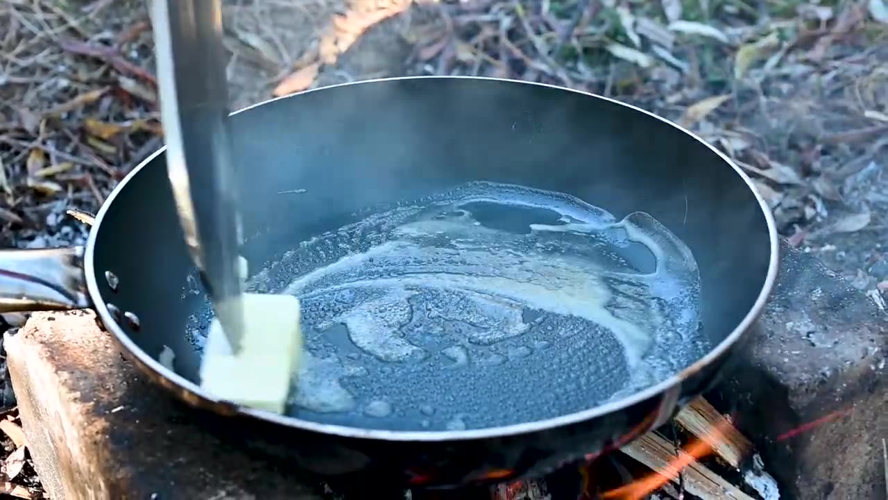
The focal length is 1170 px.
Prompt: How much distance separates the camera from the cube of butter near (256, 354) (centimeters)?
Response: Roughly 45.8 centimeters from the viewpoint.

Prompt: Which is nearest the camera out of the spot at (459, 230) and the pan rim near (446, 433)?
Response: The pan rim near (446, 433), by the look of it.

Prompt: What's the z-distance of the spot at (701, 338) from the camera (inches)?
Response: It's roughly 21.9 inches from the lens.

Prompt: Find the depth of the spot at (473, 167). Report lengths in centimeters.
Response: It's roughly 68.2 centimeters from the lens.

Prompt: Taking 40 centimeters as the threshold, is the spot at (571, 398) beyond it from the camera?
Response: yes

